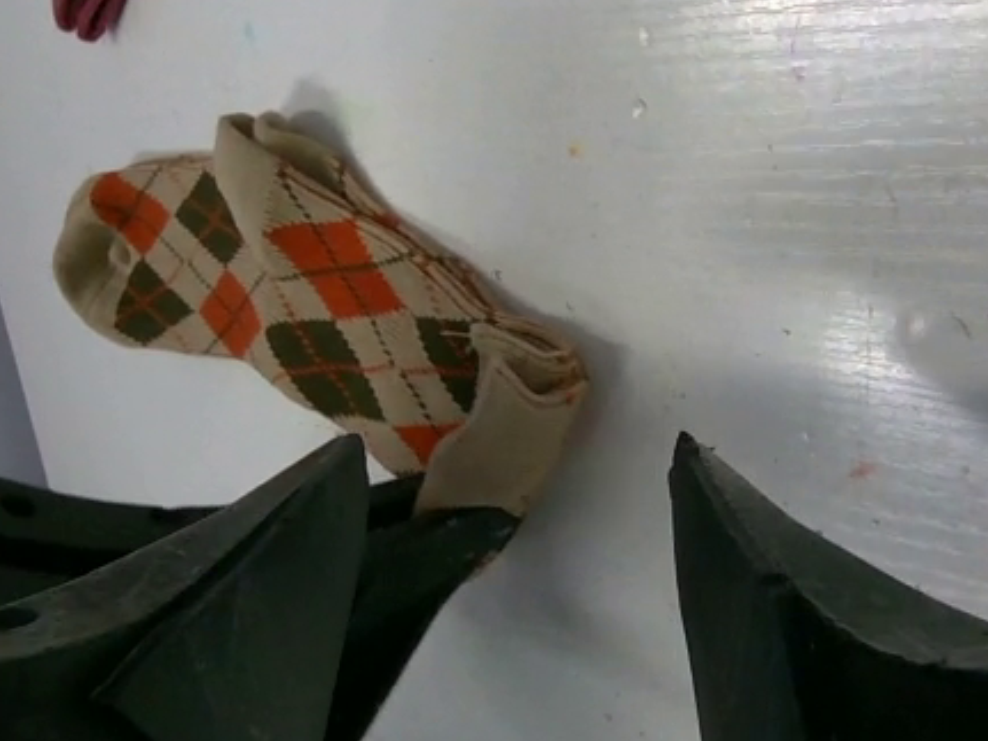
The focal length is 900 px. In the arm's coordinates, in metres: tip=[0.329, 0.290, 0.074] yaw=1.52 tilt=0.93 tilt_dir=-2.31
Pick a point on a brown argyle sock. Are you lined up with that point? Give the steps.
Brown argyle sock: pixel (251, 251)
Going straight down, the gripper lands at: (733, 370)
Gap right in the image ~ -0.166 m
Gap up in the image ~ 0.003 m
Image right, in the arm's axes = (cos(yaw), sin(yaw)) = (cos(1.52), sin(1.52)) = (0.051, 0.999)
Image up, in the arm's axes = (-sin(yaw), cos(yaw)) = (-0.999, 0.051)
Move = gap right * image right + gap up * image up = -0.166 * (0.051, 0.999) + 0.003 * (-0.999, 0.051) = (-0.011, -0.166) m
New position = tip + move = (0.329, 0.290) + (-0.011, -0.166) = (0.318, 0.124) m
Distance to move = sqrt((-0.011)**2 + (-0.166)**2) = 0.166 m
Lined up (within 0.02 m)? 0.166 >= 0.02, so no
